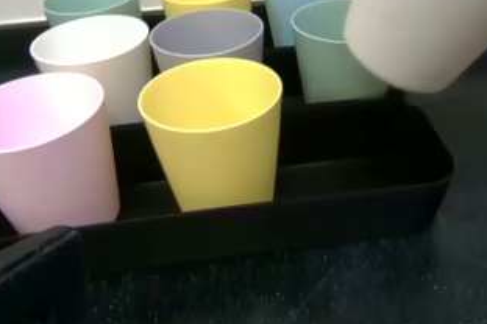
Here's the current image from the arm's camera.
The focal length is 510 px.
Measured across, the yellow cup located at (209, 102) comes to 2.5 inches.
